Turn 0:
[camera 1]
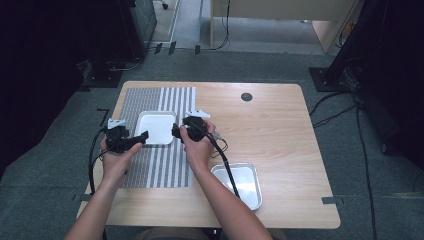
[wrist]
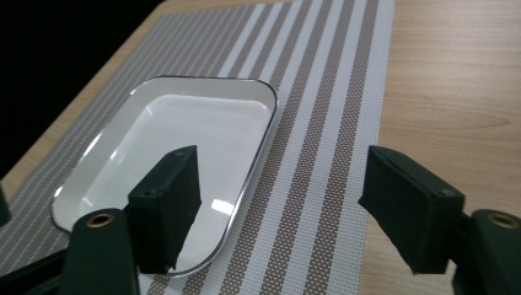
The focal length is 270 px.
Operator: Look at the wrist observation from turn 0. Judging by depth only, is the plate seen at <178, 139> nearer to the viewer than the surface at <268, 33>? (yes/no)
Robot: Yes
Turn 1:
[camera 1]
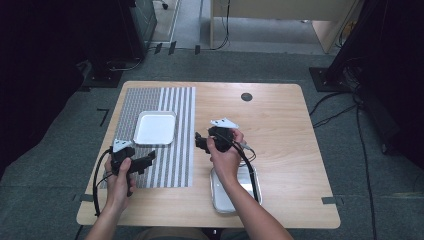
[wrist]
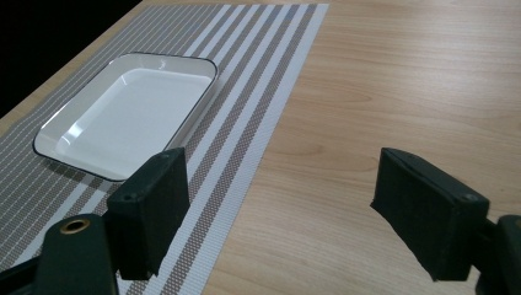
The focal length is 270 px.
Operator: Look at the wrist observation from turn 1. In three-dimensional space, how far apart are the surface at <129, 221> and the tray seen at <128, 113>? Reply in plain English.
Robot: In the real scene, the surface at <129, 221> and the tray seen at <128, 113> are separated by 24.3 centimeters, point to point.
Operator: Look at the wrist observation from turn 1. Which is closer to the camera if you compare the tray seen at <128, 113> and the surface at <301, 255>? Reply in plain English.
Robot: Comparing the tray seen at <128, 113> and the surface at <301, 255>, the smaller distance from the camera belongs to the surface at <301, 255>.
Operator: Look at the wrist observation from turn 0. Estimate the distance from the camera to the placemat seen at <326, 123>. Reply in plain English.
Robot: The placemat seen at <326, 123> appears at a camera distance of 19.4 centimeters.
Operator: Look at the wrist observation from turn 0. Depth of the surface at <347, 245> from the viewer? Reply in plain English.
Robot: Seen from the camera, the surface at <347, 245> lies at a depth of 14.5 centimeters.
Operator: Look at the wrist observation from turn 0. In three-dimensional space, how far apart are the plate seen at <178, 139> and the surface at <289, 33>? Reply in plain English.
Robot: The actual distance between the plate seen at <178, 139> and the surface at <289, 33> is close to 15.1 centimeters.
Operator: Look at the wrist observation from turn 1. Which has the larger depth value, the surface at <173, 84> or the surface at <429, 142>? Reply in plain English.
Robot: When the surface at <173, 84> and the surface at <429, 142> are compared by camera distance, the farther is the surface at <173, 84>.
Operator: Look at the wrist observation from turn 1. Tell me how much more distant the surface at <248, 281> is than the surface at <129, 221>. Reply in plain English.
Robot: The surface at <248, 281> sits deeper in the scene than the surface at <129, 221>, by 9.6 centimeters.
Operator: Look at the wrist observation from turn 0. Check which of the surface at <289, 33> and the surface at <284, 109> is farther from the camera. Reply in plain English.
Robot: Of the surface at <289, 33> and the surface at <284, 109>, the one with the larger depth is the surface at <289, 33>.
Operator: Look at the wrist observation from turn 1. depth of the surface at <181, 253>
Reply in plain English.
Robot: The surface at <181, 253> appears at a camera distance of 17.8 centimeters.
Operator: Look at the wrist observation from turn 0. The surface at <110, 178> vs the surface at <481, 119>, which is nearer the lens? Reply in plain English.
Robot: Out of the surface at <110, 178> and the surface at <481, 119>, closest to the camera is the surface at <481, 119>.
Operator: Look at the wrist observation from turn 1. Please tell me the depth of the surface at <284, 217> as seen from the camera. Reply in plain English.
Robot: The z-distance from the camera to the surface at <284, 217> is 18.0 centimeters.
